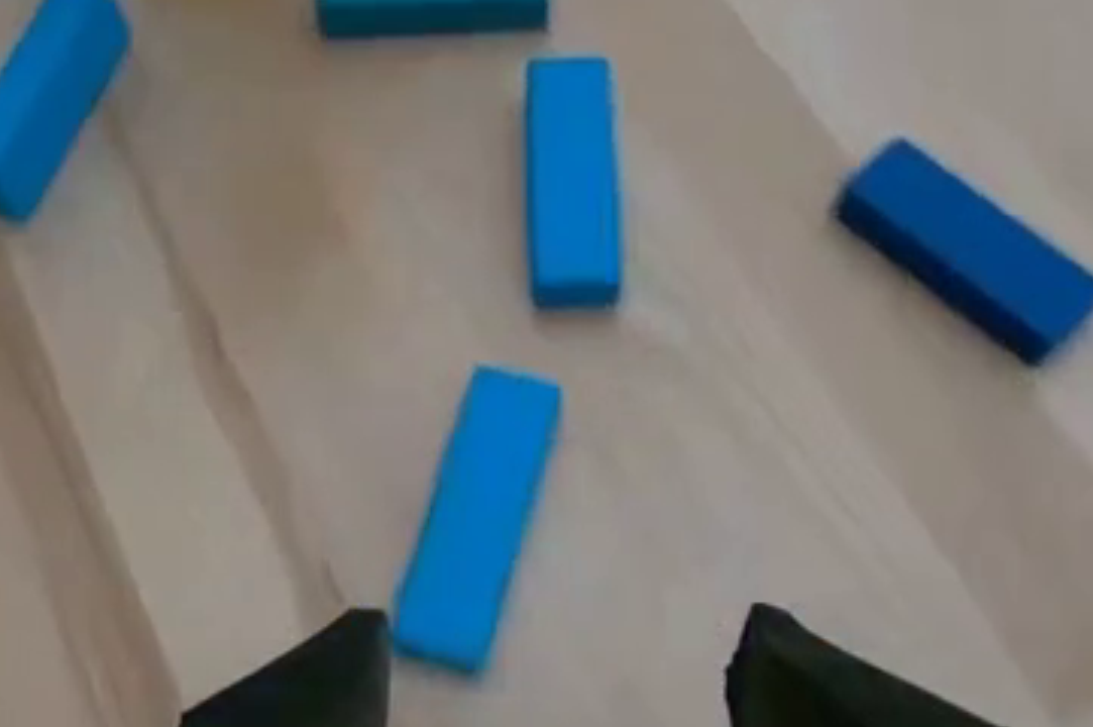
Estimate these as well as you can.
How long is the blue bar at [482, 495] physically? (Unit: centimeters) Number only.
7.6
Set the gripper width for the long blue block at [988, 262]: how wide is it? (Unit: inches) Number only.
1.1
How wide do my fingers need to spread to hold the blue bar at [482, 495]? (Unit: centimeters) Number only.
2.4
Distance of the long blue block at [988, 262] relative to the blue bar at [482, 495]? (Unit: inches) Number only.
5.9
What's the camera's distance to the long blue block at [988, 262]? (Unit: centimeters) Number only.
25.9
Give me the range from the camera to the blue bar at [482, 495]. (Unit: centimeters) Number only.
24.5
